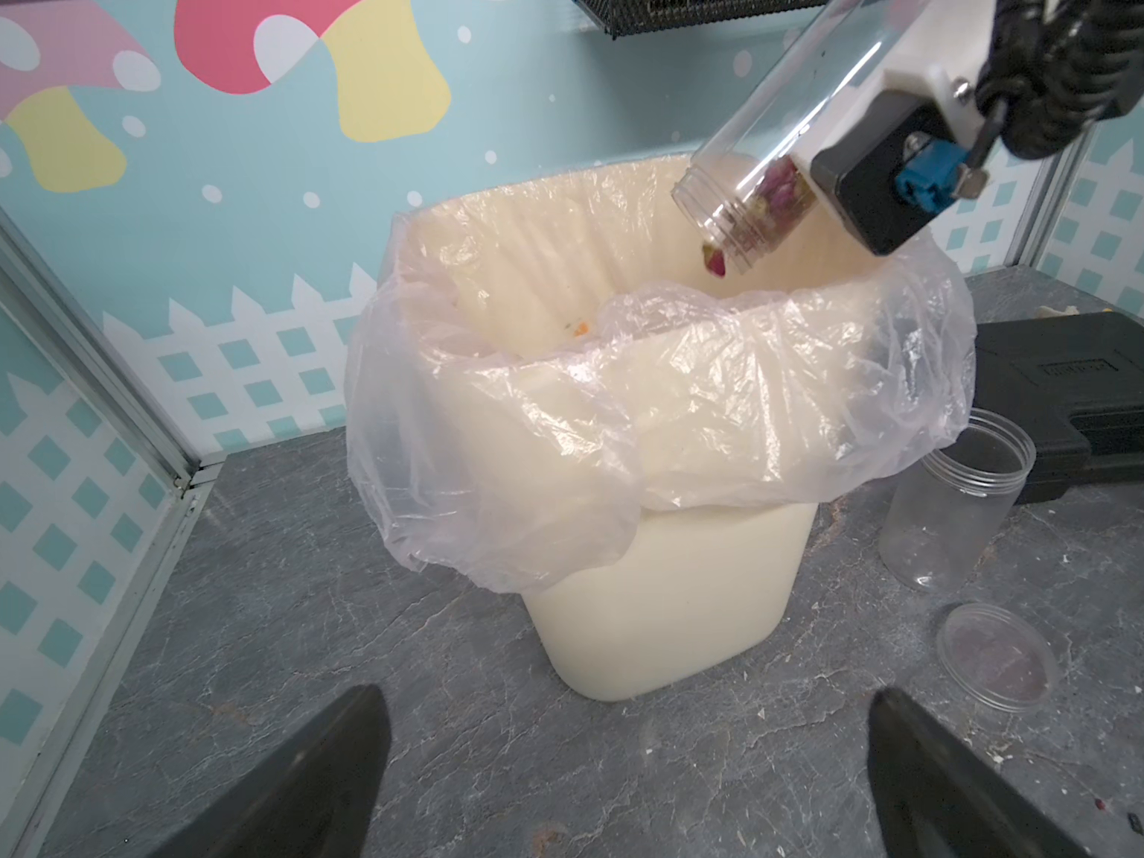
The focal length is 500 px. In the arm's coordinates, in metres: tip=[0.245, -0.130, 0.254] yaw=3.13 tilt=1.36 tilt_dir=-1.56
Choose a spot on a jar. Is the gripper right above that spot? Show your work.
Jar: at (954, 497)
Going straight down, the gripper lands: below the picture
Gap right in the picture ≈ 0.201 m
Gap up in the picture ≈ 0.181 m
Picture right, in the arm's axes = (cos(yaw), sin(yaw)) = (cos(3.13), sin(3.13)) = (-1.000, 0.012)
Picture up, in the arm's axes = (-sin(yaw), cos(yaw)) = (-0.012, -1.000)
Move = gap right * picture right + gap up * picture up = 0.201 * (-1.000, 0.012) + 0.181 * (-0.012, -1.000) = (-0.203, -0.179) m
Target = tip + move = (0.245, -0.130) + (-0.203, -0.179) = (0.042, -0.309) m
Length of the move = sqrt((-0.203)^2 + (-0.179)^2) = 0.271 m
Lined up (within 0.02 m)? 0.271 >= 0.02, so no
